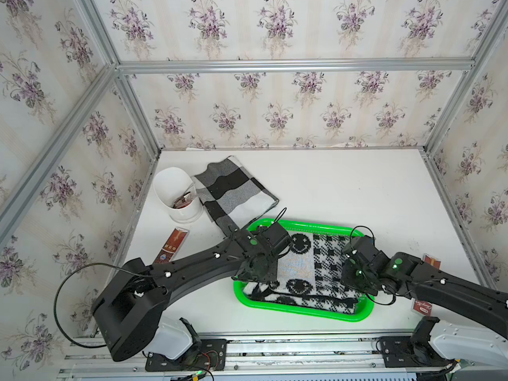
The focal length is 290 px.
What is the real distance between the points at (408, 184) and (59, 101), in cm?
115.6
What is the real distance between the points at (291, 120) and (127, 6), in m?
0.65
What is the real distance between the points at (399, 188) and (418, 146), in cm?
28.5
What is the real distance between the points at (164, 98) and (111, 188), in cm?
37.3
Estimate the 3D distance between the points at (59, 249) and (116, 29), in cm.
66.2
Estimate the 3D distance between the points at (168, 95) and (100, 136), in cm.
27.9
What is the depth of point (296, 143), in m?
1.26
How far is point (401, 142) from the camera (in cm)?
127.2
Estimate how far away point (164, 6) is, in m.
0.84
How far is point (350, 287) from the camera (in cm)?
75.2
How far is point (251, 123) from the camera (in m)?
1.18
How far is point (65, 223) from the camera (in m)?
0.78
